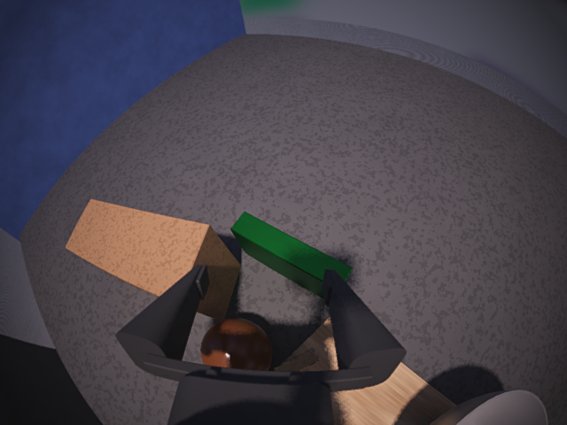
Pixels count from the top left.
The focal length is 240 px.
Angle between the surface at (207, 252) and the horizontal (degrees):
90
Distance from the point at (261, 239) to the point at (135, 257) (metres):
0.100
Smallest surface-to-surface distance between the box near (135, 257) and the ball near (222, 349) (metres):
0.007
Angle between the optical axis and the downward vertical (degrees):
32
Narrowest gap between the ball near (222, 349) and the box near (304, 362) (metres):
0.007
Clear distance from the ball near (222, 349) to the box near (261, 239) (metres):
0.051
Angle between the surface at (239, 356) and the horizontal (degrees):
22
